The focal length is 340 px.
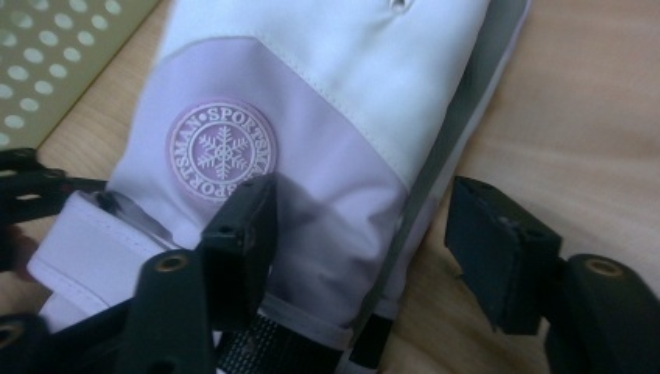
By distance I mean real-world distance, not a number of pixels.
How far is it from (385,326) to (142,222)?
8.5cm

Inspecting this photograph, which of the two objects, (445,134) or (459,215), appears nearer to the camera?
(459,215)

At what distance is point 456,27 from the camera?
0.094 metres

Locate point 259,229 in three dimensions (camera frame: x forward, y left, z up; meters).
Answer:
(0.079, 0.016, -0.010)

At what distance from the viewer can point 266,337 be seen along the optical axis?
8.5 cm

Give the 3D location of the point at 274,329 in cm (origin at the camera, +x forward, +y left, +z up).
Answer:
(8.6, 1.4, -3.6)

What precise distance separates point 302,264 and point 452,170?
0.203 feet

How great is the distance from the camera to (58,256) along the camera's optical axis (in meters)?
0.099

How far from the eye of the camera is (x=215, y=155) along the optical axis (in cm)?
9.9

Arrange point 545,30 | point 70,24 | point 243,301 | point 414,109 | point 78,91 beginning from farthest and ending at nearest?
point 78,91
point 70,24
point 545,30
point 414,109
point 243,301

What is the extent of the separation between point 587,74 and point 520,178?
0.161 ft

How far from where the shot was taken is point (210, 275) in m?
0.070

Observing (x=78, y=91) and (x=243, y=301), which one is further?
(x=78, y=91)

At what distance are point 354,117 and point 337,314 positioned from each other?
54 mm

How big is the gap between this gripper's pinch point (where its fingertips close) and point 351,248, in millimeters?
23

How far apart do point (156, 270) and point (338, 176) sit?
1.98 inches

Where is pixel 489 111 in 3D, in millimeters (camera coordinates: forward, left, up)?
(135, -64, 30)

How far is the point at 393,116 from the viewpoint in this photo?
94 mm

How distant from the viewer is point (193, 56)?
0.099 m

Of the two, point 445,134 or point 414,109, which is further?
point 445,134

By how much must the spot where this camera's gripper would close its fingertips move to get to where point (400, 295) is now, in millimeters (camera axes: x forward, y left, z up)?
(6, -16, -32)

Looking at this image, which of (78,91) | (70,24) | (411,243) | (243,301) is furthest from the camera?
(78,91)

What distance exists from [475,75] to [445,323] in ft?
0.312

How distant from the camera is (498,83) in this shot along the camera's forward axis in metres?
0.138

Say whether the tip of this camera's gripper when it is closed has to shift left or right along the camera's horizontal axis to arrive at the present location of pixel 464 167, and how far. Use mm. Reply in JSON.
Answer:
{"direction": "right", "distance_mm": 41}

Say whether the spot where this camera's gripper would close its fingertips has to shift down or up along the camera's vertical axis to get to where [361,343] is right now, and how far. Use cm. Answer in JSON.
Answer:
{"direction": "down", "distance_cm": 3.8}

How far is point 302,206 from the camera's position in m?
0.097
